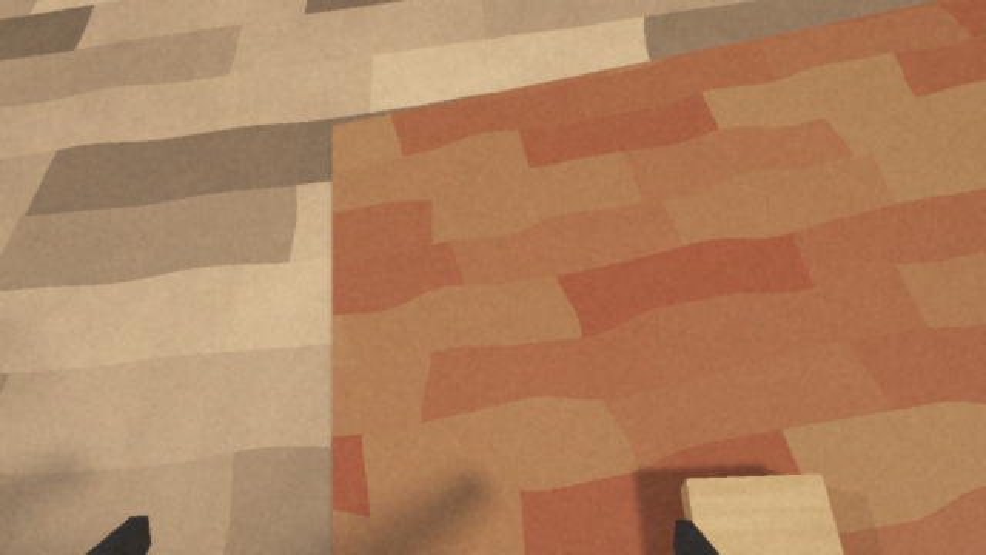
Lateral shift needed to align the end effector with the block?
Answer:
right: 8.6cm
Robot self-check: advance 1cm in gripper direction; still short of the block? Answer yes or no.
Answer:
yes
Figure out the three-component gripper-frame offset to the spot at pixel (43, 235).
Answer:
left: 17.1cm, up: 3.8cm, forward: 15.4cm
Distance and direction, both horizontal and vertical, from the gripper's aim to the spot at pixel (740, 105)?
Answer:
right: 11.8cm, up: 9.1cm
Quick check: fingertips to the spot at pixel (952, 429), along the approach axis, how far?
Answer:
about 4.5cm
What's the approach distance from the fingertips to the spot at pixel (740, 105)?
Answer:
about 13.9cm
